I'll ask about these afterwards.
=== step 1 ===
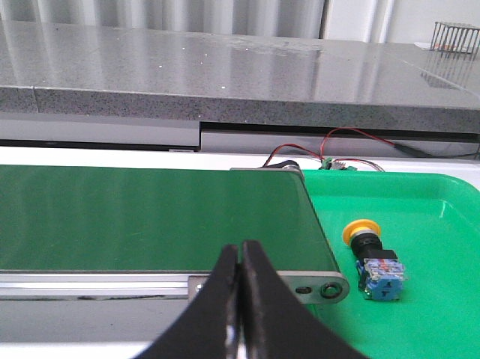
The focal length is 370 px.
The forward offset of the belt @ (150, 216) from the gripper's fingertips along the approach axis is 18.3 cm.
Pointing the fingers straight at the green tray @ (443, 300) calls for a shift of 18.0 cm right and 15.6 cm down.
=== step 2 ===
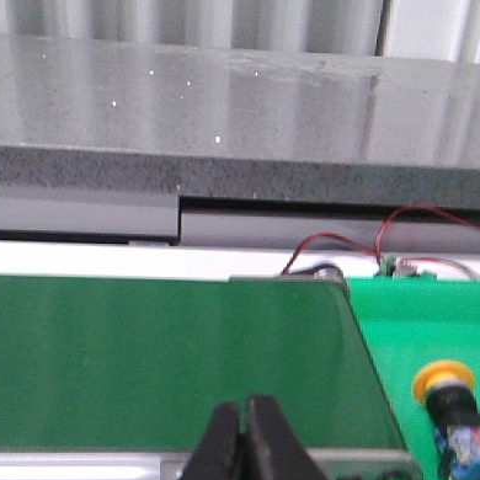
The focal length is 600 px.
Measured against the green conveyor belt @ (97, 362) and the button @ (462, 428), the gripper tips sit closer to the green conveyor belt.
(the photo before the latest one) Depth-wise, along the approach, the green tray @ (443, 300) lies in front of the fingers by 17.7 cm.
